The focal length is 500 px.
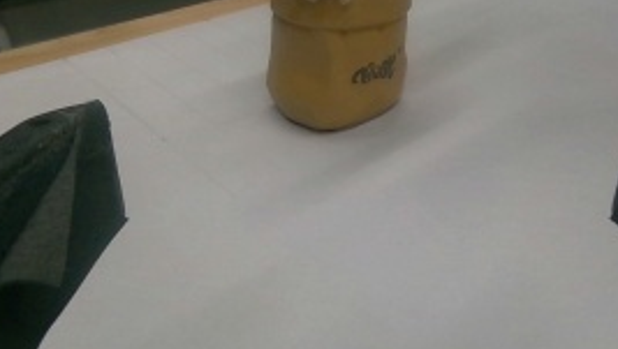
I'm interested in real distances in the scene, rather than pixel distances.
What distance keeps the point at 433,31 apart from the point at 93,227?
1.245ft

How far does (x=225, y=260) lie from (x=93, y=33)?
0.333 meters

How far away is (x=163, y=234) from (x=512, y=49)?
29.8 centimetres

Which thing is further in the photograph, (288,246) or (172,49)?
(172,49)

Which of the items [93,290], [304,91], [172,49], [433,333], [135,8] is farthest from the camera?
[135,8]

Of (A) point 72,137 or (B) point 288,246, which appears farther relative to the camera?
(B) point 288,246

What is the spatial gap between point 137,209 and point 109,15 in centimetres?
165.8

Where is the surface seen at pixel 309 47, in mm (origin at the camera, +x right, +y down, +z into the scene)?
(0, -66, 260)

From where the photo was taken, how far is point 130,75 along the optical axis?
0.357 meters

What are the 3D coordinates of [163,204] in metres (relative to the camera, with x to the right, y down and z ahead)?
(-0.068, 0.014, 0.241)

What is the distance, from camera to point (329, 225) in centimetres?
22.5

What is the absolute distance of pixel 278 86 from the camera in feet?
0.936

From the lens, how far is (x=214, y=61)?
1.223 feet

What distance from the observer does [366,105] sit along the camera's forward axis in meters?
0.281

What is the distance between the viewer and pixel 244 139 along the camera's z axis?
284 millimetres

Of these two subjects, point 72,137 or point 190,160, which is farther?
point 190,160

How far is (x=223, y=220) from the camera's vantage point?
229mm

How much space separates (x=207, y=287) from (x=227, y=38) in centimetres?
26.2

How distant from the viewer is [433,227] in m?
0.221

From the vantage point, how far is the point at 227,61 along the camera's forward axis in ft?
1.221

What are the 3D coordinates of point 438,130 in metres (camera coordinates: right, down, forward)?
(0.075, -0.026, 0.287)

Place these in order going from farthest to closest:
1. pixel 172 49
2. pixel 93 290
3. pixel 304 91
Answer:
pixel 172 49 > pixel 304 91 > pixel 93 290

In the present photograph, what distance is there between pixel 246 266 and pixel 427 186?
97 mm
